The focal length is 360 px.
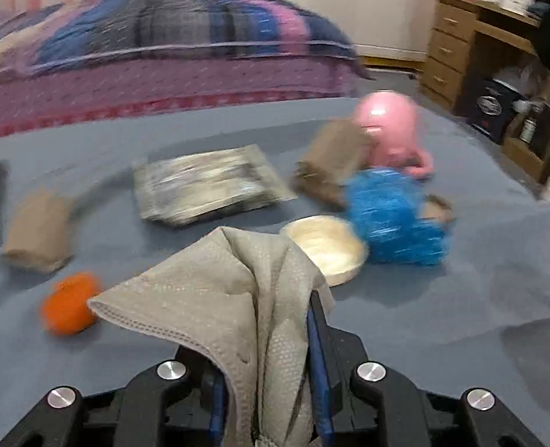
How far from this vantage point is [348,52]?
41.04 inches

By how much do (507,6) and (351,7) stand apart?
1114 mm

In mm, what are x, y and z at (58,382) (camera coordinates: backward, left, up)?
(-177, 132, -98)

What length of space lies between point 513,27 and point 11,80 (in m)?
2.226

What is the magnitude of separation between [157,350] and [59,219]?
13.2cm

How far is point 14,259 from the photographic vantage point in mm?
231

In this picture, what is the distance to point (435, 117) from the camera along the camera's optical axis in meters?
0.502

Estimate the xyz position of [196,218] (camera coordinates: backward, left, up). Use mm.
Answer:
(-283, 62, 4)

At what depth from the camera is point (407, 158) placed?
1.192 feet

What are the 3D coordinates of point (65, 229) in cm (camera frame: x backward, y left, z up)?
(-25.0, 16.3, -0.6)

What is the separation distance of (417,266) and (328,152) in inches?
5.00

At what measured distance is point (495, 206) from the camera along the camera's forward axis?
0.339 m

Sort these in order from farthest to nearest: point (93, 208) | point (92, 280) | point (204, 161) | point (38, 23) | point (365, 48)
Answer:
1. point (365, 48)
2. point (38, 23)
3. point (204, 161)
4. point (93, 208)
5. point (92, 280)

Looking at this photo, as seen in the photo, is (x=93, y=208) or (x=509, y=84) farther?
(x=509, y=84)

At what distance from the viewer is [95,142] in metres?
0.371

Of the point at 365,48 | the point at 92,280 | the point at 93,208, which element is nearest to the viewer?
the point at 92,280

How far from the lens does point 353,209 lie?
0.251m

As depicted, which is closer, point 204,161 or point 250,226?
point 250,226

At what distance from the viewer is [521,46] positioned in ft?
4.279

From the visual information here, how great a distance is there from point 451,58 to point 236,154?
6.821 ft

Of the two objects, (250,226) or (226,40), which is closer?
(250,226)

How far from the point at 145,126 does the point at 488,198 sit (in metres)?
0.405

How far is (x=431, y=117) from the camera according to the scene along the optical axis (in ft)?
1.629
